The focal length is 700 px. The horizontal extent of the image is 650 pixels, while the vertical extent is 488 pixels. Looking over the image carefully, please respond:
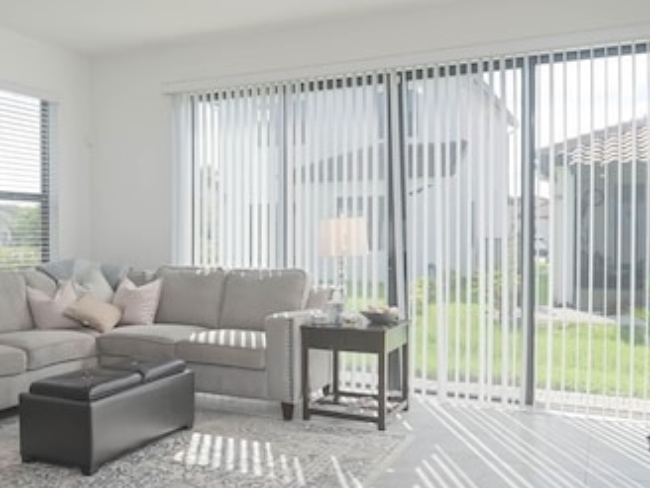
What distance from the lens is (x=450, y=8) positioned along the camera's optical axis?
199 inches

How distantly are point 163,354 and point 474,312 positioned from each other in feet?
7.21

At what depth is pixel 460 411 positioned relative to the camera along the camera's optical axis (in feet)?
15.7

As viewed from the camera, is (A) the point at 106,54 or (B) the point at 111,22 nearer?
(B) the point at 111,22

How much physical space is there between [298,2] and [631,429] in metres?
3.52

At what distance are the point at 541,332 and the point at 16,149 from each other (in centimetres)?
431

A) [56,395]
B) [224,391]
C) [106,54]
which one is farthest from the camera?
[106,54]

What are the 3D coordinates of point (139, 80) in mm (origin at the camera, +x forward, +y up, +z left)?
(6138, 1481, 1683)

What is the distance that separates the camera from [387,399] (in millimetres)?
4882

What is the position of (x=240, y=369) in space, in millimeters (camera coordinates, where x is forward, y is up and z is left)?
(4555, -826, 562)

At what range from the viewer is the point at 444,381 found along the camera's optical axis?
5.12m

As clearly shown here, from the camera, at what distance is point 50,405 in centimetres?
338

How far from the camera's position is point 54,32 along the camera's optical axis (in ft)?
18.1

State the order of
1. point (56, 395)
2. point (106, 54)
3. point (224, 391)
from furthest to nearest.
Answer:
point (106, 54) → point (224, 391) → point (56, 395)

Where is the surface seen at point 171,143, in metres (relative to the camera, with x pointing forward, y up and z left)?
(6.01, 0.88, 1.36)

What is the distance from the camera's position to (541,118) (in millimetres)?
4879

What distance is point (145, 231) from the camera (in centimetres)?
612

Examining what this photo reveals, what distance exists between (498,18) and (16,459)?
4131 mm

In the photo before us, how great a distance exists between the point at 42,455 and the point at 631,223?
3758mm

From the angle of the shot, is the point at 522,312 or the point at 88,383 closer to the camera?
the point at 88,383

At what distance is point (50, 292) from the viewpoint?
5.18m

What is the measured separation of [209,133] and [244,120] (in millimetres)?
375
